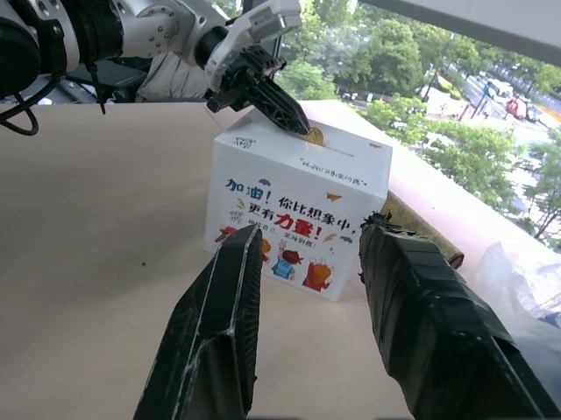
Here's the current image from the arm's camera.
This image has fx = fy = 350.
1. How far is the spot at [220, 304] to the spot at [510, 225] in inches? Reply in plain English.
Approximately 23.9 inches.
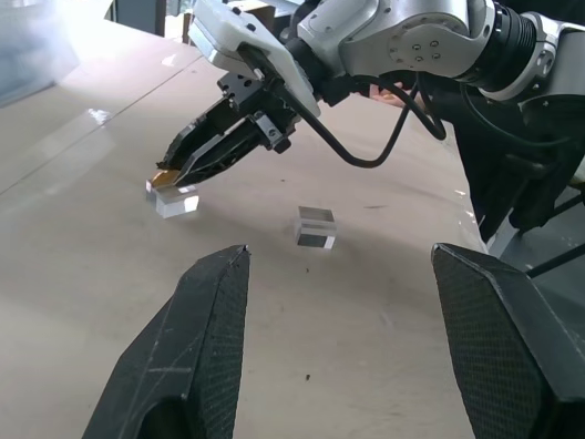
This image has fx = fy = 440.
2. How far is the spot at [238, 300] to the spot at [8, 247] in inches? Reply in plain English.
Approximately 9.9 inches.
